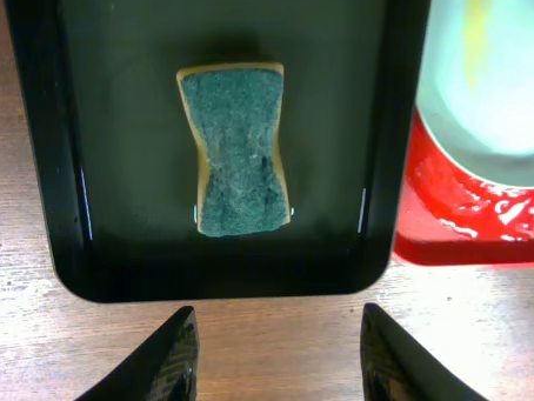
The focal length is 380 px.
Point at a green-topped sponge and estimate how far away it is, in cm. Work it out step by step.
Position in the image: (240, 151)
Edge pixels: (229, 64), (241, 234)
Size in the image = √((241 − 229)² + (234 − 64)²) = 170 px
Actual size ≈ 9.2 cm
Depth = focal length × actual size ÷ size in the image = 380 × 9.2 ÷ 170 = 20.6 cm
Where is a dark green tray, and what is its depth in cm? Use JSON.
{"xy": [45, 213], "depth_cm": 18.9}
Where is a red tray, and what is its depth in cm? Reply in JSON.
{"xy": [516, 232], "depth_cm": 28.0}
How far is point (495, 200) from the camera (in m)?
0.268
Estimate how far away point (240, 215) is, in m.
0.215
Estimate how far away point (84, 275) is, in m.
0.221
